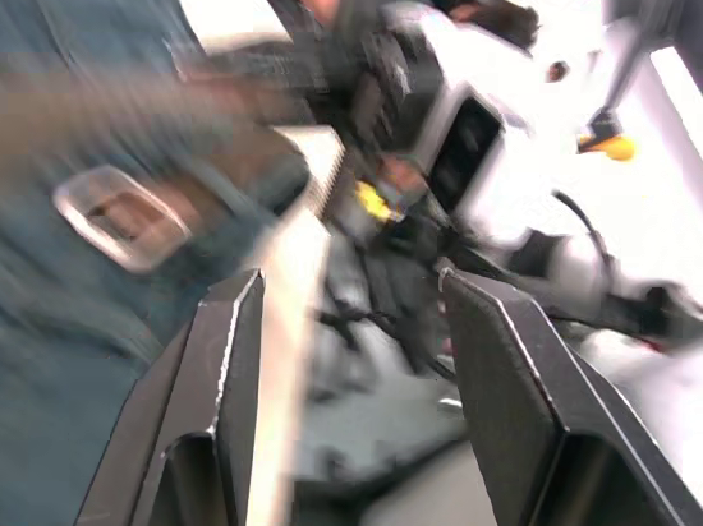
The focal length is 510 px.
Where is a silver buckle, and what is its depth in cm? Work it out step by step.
Position in the image: (82, 199)
Edges: (71, 179), (169, 256)
Apparent span = √((169 − 71)² + (256 − 179)²) = 125 px
Physical span ≈ 5.5 cm
Distance from the camera = focal length × physical span ÷ apparent span = 510 × 5.5 ÷ 125 = 22.4 cm
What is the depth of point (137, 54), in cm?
31.4
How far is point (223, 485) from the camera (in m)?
0.066
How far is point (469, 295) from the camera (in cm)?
8.7
